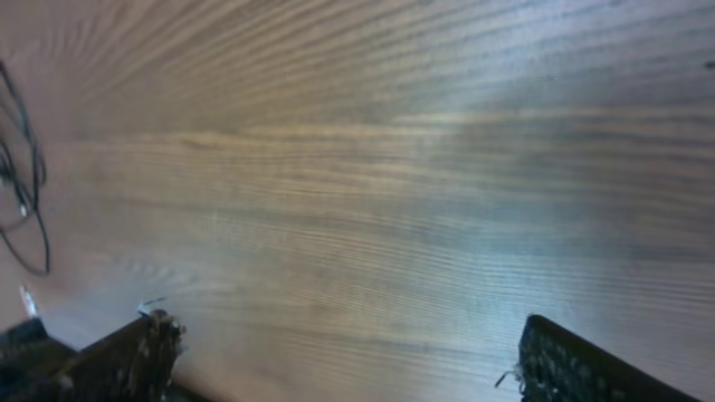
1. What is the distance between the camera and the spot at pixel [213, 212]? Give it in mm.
About 361 mm.
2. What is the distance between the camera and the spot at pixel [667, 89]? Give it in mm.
About 163 mm.
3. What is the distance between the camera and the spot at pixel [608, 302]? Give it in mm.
About 206 mm.
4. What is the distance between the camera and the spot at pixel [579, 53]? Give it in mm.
About 175 mm.
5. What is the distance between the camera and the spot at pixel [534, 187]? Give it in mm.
About 205 mm.
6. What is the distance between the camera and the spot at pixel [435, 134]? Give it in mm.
About 224 mm.
